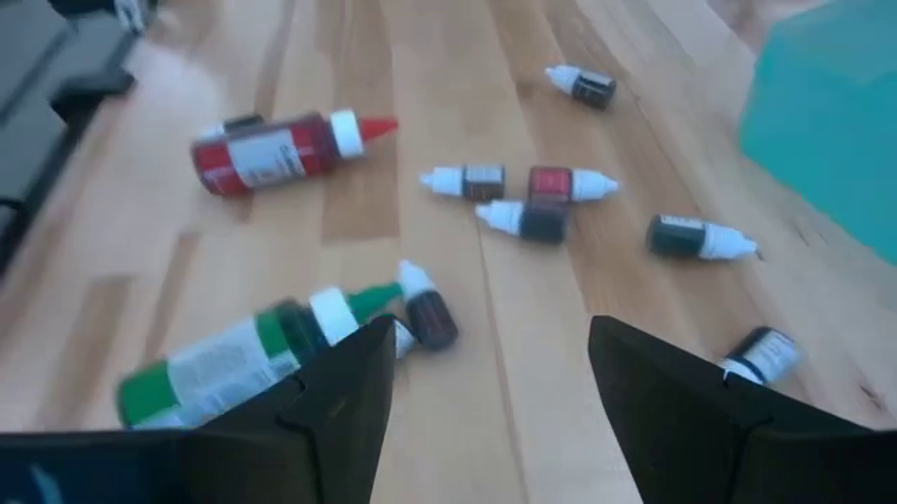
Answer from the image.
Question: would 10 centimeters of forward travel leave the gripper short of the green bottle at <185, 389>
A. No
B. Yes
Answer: A. No

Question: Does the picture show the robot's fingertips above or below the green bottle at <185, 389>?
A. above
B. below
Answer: A. above

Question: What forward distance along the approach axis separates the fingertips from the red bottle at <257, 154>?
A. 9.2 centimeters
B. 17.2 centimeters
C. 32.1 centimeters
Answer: B. 17.2 centimeters

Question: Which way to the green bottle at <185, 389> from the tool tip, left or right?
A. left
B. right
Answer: A. left

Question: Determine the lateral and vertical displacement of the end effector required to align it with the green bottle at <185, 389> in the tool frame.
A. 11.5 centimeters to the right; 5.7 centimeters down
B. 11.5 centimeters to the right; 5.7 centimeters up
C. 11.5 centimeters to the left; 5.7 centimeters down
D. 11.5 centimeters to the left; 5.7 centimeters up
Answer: C. 11.5 centimeters to the left; 5.7 centimeters down

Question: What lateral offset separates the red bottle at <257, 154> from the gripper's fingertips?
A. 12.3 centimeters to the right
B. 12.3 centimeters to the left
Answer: B. 12.3 centimeters to the left

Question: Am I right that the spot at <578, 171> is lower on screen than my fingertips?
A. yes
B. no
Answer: B. no

